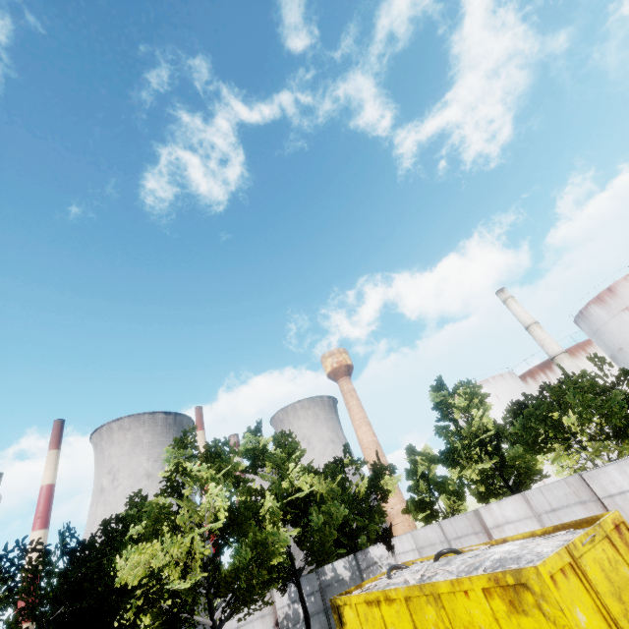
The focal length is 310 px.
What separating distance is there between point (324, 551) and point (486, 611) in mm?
8915

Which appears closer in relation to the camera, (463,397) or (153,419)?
(463,397)

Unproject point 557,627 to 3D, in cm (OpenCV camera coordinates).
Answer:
(556, 716, 719)

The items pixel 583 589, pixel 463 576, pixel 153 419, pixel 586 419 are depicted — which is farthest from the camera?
pixel 153 419

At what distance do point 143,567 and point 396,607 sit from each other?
8933 millimetres

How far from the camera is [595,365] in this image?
14.7 metres

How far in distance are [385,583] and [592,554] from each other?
26.1ft

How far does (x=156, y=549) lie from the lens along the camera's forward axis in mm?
10742

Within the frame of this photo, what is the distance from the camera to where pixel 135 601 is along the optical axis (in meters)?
9.52

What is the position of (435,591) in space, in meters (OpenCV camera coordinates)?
(3.86, 8.80, 10.01)

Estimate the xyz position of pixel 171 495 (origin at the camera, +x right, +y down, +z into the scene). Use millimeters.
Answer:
(-5794, 7347, 12742)

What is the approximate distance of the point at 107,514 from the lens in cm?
6556

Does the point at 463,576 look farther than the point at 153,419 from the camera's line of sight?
No

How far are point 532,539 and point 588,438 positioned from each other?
22.2ft

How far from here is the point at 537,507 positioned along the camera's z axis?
1414cm

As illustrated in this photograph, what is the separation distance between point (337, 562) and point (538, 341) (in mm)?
36564

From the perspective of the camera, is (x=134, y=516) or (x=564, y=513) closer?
(x=564, y=513)

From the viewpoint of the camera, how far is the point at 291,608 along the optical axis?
57.0 feet

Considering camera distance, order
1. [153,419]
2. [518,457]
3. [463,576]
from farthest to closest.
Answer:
[153,419] → [518,457] → [463,576]

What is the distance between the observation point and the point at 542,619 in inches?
296

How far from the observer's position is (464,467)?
18422 millimetres

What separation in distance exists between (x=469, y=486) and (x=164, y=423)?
261ft

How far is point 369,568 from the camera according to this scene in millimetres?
20250
